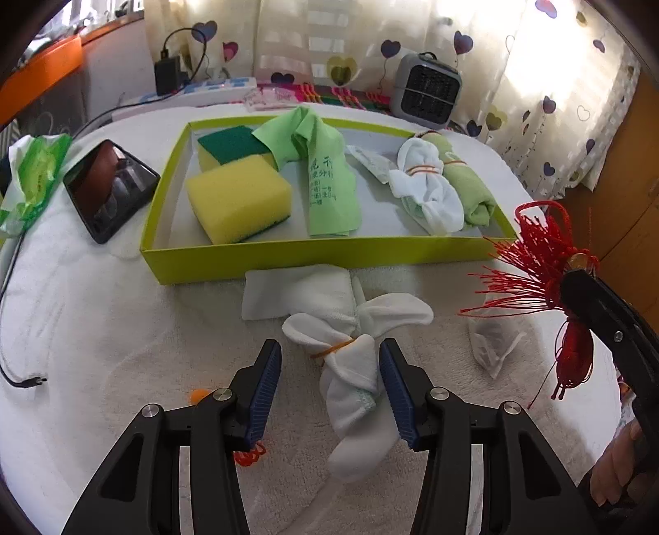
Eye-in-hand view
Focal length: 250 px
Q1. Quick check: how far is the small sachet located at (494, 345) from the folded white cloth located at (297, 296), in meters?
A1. About 0.141 m

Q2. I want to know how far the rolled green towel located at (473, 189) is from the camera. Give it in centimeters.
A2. About 17.8 cm

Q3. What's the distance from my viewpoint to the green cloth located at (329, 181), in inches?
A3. About 6.4 in

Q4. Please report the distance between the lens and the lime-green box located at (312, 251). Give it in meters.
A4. About 0.133 m

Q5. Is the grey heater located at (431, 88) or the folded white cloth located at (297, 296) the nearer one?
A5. The folded white cloth

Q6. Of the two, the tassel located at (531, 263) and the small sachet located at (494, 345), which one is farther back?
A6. The small sachet

